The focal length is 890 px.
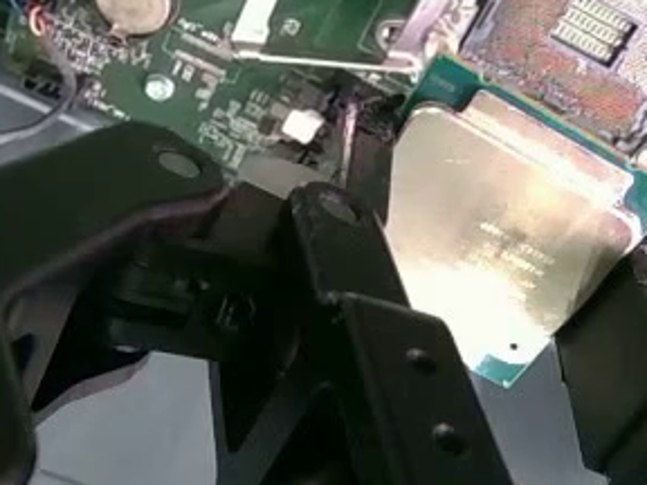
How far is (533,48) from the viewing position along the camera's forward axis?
0.239m

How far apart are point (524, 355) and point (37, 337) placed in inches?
3.72

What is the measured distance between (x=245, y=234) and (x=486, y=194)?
4.5 centimetres

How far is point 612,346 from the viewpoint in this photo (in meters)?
0.141

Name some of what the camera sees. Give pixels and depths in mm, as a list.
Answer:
- cpu (515,225): 143 mm

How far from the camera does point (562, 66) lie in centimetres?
24.0

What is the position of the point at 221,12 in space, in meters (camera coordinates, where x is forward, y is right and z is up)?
(0.249, -0.027, 0.063)

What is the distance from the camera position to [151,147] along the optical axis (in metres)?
0.112

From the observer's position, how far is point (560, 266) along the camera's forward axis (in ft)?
0.480

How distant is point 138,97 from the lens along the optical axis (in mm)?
267

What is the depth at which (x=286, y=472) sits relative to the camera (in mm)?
96

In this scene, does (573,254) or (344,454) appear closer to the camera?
(344,454)

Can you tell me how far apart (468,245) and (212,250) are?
0.177 feet

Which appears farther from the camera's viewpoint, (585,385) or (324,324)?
(585,385)

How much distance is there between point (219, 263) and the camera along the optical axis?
0.355ft

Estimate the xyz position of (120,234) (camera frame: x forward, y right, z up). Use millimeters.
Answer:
(97, -21, 1)

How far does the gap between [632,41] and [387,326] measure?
0.570ft

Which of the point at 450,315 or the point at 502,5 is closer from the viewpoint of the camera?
the point at 450,315
